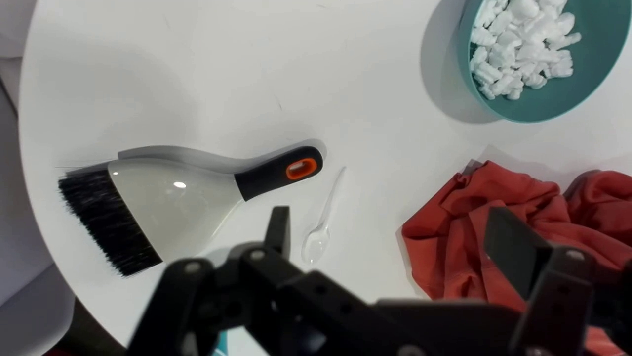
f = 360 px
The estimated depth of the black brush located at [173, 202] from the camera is 15.7 inches.
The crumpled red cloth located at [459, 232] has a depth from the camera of 19.3 inches.
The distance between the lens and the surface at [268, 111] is 16.2 inches.
